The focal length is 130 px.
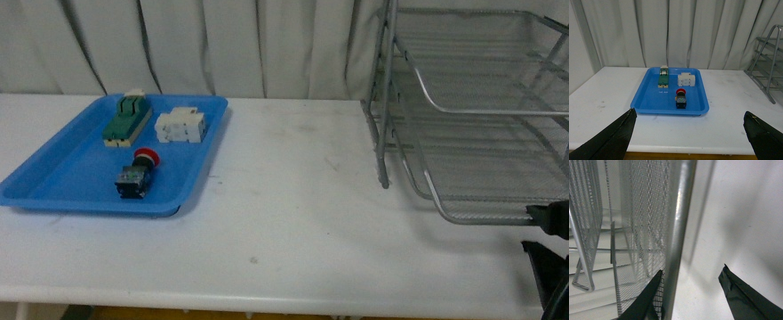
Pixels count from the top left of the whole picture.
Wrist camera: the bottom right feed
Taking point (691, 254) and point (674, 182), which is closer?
point (674, 182)

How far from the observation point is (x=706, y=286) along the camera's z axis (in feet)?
0.67

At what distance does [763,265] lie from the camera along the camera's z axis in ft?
0.39

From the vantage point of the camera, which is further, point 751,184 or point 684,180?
point 751,184

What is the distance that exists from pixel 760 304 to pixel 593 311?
752 millimetres

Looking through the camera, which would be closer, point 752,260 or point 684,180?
point 684,180

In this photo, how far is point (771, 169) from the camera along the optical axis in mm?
108

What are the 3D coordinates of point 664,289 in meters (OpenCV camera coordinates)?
(-0.007, 0.030, 0.084)

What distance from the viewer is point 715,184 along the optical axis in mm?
172

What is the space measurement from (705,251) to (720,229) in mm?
46

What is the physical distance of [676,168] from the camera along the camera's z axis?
2.45 inches

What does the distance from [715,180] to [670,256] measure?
0.14 m

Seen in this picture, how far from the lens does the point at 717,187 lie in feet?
0.55

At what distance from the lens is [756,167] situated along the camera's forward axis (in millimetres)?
119

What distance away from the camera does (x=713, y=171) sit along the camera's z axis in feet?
0.56

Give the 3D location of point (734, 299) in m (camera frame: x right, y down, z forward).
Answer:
(0.037, 0.036, 0.082)
